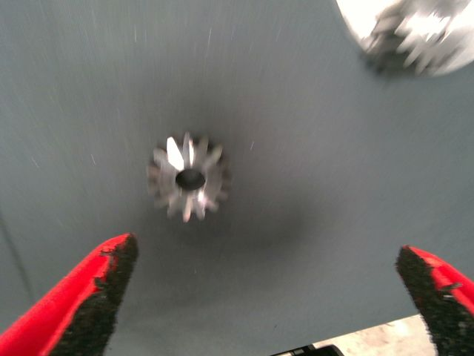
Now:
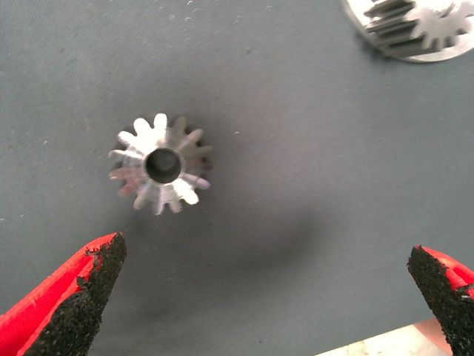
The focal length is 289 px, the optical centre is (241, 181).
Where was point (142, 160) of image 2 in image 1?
[173, 177]
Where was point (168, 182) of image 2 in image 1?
[194, 195]
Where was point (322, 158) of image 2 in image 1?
[330, 165]
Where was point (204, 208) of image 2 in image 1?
[224, 212]
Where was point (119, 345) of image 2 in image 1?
[154, 326]
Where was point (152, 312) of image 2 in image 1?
[181, 299]
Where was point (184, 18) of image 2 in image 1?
[205, 49]
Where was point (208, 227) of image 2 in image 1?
[228, 227]
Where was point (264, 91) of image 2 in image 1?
[277, 108]
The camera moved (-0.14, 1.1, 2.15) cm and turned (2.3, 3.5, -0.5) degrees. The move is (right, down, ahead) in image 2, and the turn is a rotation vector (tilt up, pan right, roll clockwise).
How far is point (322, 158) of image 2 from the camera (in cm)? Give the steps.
Match in image 1: (330, 165)
Lens distortion: small
With the camera's turn undone = (330, 165) rotated by (-2.3, -3.5, 0.5) degrees = (311, 177)
Parallax in y = 177 − 158 = 19 px
Pixels from centre = 177 − 181 = -4 px
Depth = (focal length × move down − pixels from centre × move ahead) / parallax = (289 × 1.1 − (-4) × 2.15) / 19 = (317.9 − (-8.6)) / 19 = 326.5 / 19 = 17.2 cm
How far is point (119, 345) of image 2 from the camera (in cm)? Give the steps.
Match in image 1: (154, 326)
Lens distortion: small
With the camera's turn undone = (154, 326) rotated by (-2.3, -3.5, 0.5) degrees = (131, 343)
Parallax in x = 131 − 119 = 12 px
Pixels from centre = 131 − 241 = -110 px
Depth = (focal length × move right − pixels from centre × move ahead) / parallax = (289 × (-0.14) − (-110) × 2.15) / 12 = (-40.46 − (-236.5)) / 12 = 196.04 / 12 = 16.3 cm
